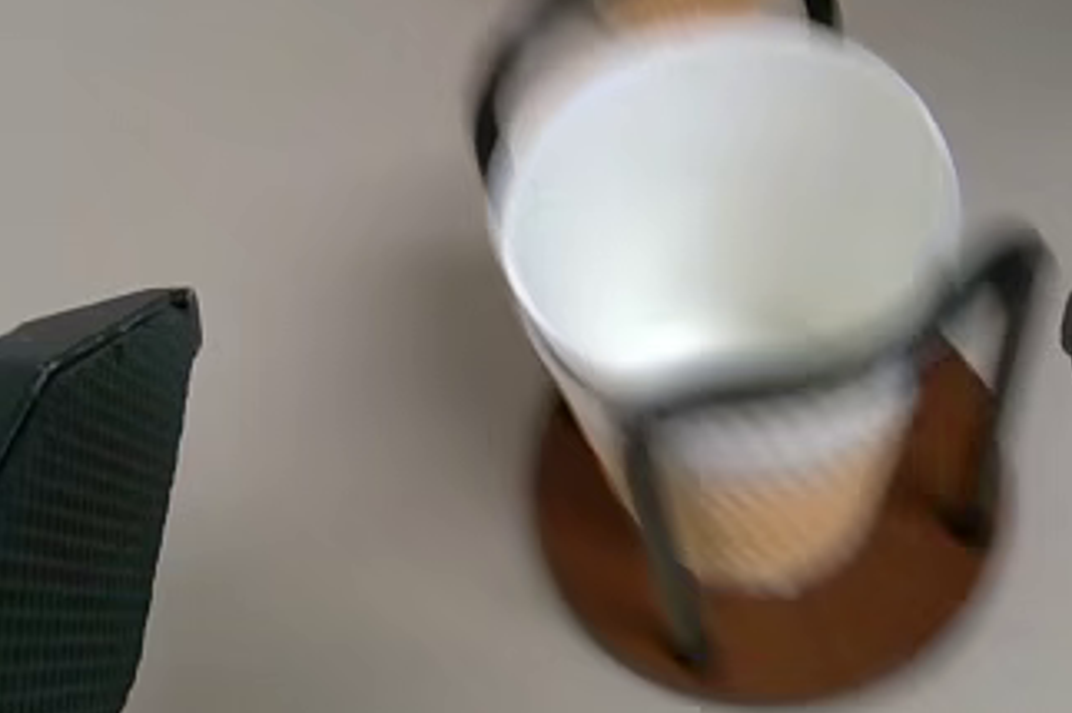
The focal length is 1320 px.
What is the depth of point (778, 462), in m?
0.207
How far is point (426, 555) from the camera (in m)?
0.292
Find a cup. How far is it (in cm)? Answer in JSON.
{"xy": [728, 194], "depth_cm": 24.2}
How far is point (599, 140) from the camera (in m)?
0.231
